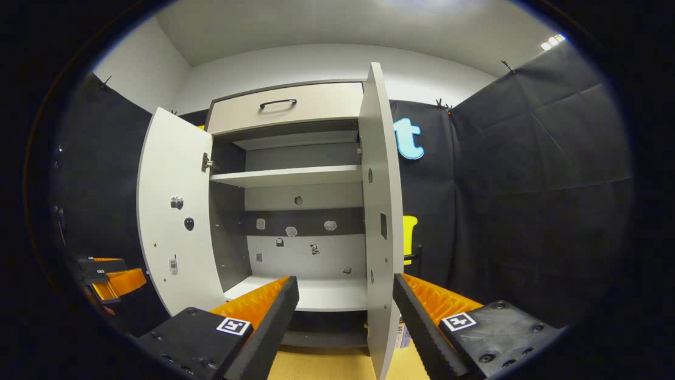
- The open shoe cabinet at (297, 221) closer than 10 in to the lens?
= Nope
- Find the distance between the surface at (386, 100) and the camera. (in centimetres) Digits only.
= 25.7
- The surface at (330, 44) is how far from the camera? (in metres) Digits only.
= 1.571
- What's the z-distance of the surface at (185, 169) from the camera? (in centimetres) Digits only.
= 39.9
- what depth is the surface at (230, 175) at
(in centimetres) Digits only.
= 52.6
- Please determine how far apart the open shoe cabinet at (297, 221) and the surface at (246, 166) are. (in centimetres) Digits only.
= 36.5
